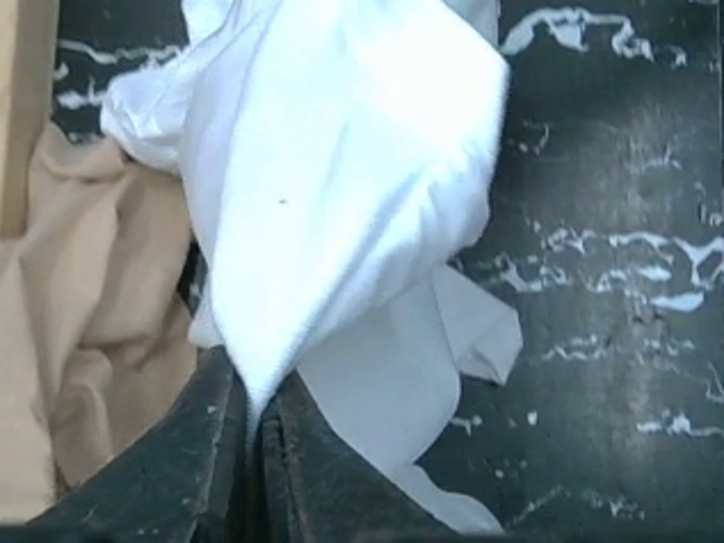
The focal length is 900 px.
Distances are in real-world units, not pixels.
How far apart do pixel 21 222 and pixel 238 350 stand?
397 mm

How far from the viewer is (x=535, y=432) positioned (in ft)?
1.581

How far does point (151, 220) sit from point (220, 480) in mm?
415

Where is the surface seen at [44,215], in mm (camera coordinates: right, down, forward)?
(-168, -30, 458)

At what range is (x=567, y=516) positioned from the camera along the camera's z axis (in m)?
0.475

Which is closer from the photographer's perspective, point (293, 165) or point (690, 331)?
point (293, 165)

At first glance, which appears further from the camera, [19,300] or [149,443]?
[19,300]

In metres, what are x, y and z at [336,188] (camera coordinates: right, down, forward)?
(-0.004, -0.013, 0.139)

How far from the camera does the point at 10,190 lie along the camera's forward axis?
47.3 cm

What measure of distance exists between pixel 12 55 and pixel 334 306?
40.6cm

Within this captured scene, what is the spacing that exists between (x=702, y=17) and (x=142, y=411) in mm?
373

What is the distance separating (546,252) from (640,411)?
9.5 centimetres

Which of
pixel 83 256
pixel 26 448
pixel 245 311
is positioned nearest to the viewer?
pixel 245 311

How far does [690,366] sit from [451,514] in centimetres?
14.6

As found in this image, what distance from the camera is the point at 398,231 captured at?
0.144 metres

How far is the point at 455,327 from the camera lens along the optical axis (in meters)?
0.472

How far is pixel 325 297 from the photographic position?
0.440ft

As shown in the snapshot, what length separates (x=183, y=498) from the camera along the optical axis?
0.084m

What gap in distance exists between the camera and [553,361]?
486mm

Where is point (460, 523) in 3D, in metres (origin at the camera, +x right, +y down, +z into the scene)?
(0.050, 0.130, 0.472)

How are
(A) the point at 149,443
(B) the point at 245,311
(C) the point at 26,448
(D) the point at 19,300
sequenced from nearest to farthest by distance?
(A) the point at 149,443, (B) the point at 245,311, (C) the point at 26,448, (D) the point at 19,300

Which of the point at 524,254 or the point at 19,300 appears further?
the point at 524,254

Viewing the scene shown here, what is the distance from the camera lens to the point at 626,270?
1.612 ft
